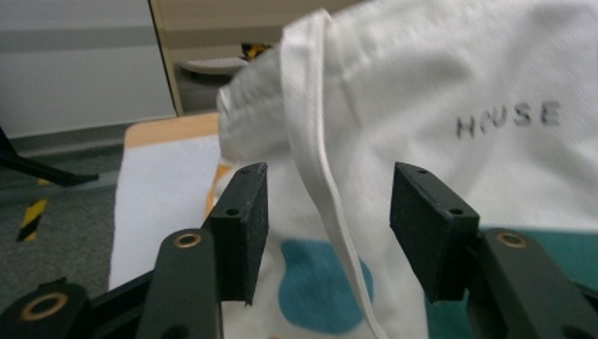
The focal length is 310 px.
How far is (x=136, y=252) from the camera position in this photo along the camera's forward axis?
0.936ft

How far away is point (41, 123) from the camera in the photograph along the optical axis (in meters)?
1.26

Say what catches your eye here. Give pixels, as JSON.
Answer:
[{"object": "strap", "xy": [318, 175]}]

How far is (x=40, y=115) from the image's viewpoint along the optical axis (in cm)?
124.1

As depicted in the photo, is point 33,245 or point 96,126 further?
point 96,126

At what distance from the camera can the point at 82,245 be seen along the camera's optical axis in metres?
0.99

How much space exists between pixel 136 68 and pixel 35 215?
26.27 inches

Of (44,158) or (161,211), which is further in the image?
(44,158)

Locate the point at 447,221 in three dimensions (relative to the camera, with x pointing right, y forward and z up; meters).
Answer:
(0.033, 0.068, -0.011)

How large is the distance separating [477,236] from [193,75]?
2.13 metres

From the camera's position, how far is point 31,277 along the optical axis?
901 millimetres

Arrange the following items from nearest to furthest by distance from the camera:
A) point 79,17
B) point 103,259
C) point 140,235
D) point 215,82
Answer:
1. point 140,235
2. point 103,259
3. point 79,17
4. point 215,82

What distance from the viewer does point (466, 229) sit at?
0.224 feet

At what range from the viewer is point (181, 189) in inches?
13.82

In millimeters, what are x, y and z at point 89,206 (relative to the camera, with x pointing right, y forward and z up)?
(-770, 1114, -136)

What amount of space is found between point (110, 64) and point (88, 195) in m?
0.53

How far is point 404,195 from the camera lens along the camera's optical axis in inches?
3.51

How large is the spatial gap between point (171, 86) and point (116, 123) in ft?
0.99
